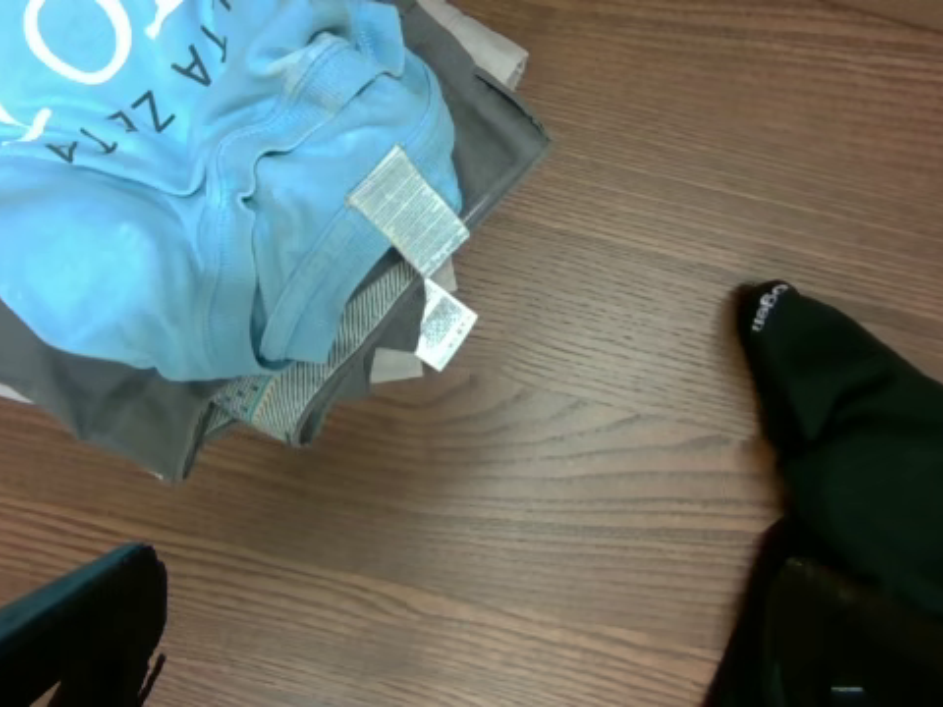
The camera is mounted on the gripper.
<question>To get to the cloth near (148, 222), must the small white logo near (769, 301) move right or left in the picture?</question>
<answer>Left</answer>
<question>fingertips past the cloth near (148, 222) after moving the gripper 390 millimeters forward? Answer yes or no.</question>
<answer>Yes</answer>
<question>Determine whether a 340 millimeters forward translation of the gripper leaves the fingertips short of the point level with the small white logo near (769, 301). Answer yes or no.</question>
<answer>No</answer>
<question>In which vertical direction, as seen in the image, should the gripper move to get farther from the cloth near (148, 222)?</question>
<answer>Down</answer>
